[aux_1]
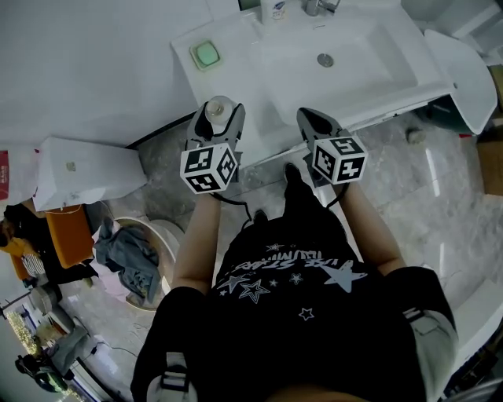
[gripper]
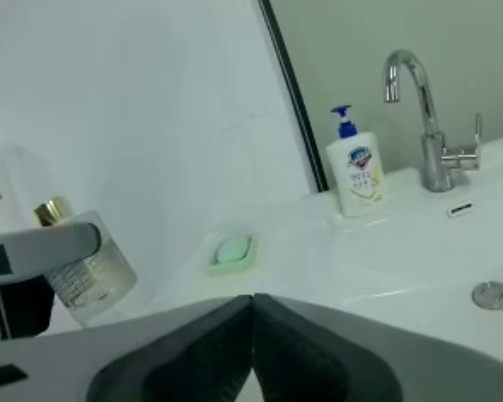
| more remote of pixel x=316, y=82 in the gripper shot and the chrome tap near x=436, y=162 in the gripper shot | pixel x=316, y=82 in the gripper shot |
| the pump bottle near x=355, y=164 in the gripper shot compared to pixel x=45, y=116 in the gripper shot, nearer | pump bottle near x=355, y=164 in the gripper shot |
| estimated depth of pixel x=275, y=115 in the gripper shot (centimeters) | 50.9 |
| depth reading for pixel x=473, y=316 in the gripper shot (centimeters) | 31.3 |
